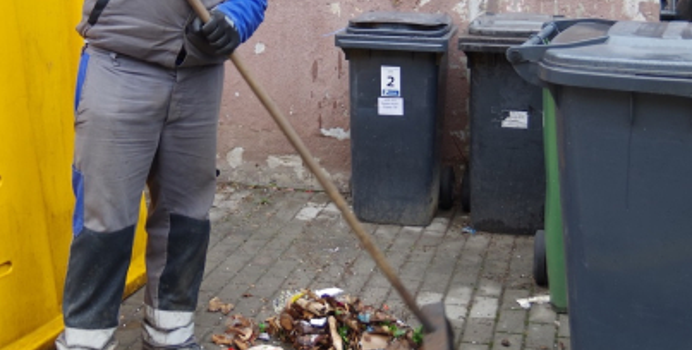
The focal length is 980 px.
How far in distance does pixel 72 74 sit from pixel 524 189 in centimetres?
263

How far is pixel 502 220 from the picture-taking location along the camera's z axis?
5569 mm

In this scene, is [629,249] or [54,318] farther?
[54,318]

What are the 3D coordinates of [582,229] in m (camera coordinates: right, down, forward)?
(0.74, 0.17, 3.10)

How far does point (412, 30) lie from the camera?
5501 mm

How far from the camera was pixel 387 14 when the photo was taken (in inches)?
223

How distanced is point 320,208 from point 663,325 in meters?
3.18

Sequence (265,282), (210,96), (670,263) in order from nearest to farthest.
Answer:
(670,263)
(210,96)
(265,282)

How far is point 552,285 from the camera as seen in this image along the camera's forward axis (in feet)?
14.4

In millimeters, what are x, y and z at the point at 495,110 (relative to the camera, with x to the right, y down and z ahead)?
(826, -356, 5453)

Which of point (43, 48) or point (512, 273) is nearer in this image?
point (43, 48)

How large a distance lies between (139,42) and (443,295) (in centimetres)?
204

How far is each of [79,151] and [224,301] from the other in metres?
1.38

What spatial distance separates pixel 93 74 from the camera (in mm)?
3346

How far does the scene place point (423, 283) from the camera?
481cm

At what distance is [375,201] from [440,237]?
1.52ft

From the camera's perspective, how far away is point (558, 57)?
121 inches

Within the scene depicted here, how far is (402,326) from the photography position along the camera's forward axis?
407cm

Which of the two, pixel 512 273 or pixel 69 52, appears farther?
pixel 512 273

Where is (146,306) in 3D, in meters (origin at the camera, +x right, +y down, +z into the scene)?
(-0.78, 0.51, 3.83)

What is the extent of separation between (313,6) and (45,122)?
264 centimetres

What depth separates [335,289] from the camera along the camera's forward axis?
4.63 m

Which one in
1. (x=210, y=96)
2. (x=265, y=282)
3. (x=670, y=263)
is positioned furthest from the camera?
(x=265, y=282)
